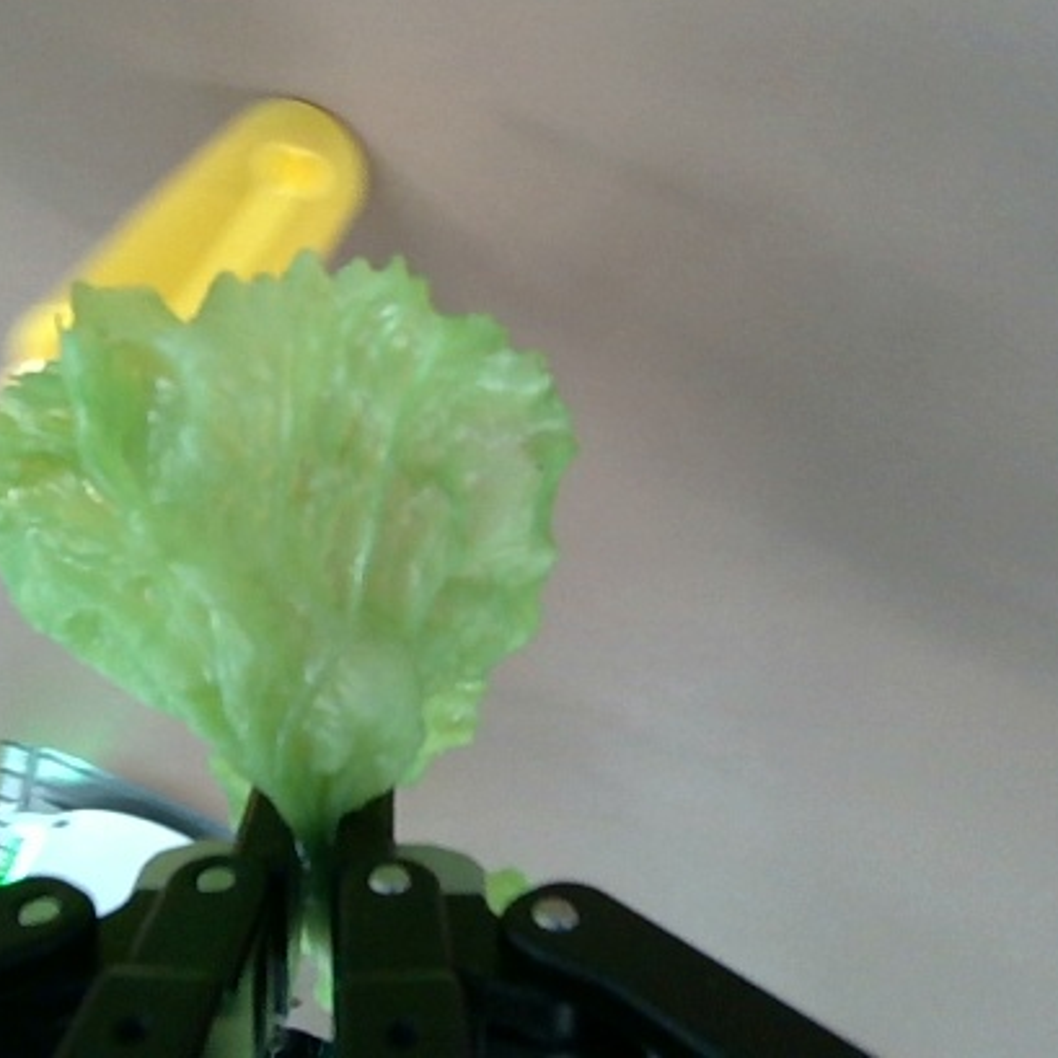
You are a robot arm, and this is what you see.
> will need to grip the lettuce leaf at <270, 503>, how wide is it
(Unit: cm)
Approximately 7.5cm.
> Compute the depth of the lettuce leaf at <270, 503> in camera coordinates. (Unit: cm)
Approximately 13.5cm.
